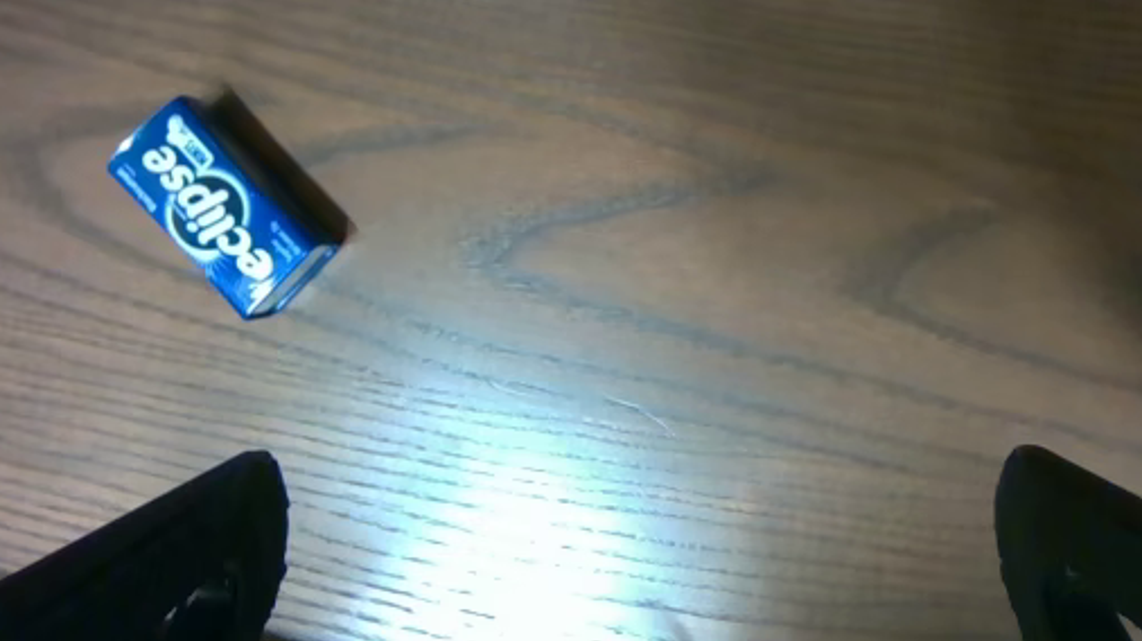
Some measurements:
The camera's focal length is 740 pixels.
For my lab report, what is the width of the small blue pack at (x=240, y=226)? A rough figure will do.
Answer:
4 cm
